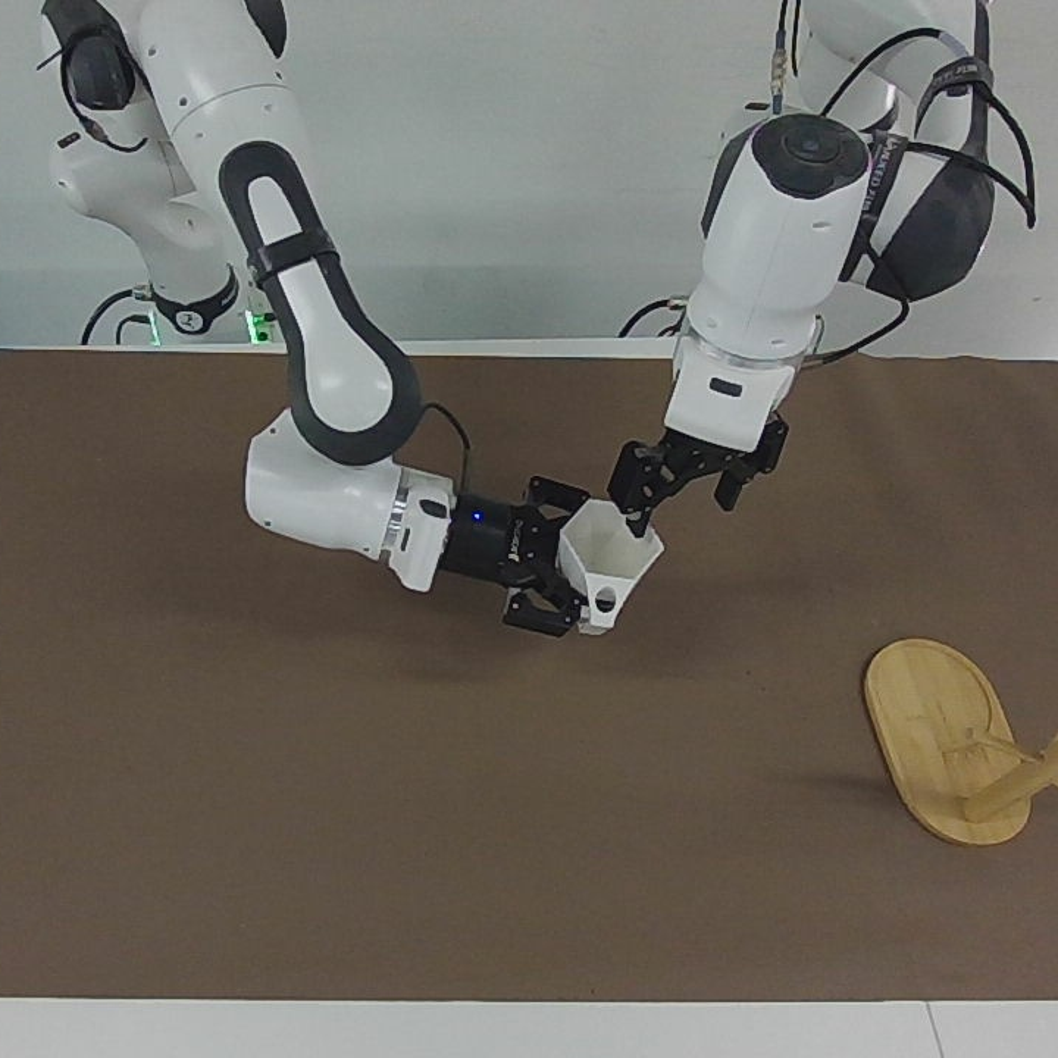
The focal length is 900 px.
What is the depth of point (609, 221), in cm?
181.6
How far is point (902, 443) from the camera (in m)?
1.15
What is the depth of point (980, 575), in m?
1.05
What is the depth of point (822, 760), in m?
0.91
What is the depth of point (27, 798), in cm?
87.7
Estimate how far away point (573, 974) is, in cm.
79.1
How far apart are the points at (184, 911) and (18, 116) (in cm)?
142.7
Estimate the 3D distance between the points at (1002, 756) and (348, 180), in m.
1.43
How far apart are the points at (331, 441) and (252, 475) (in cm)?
10.9
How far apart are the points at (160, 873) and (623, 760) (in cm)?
45.5
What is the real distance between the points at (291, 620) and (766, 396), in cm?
58.6
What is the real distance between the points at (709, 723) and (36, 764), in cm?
67.8
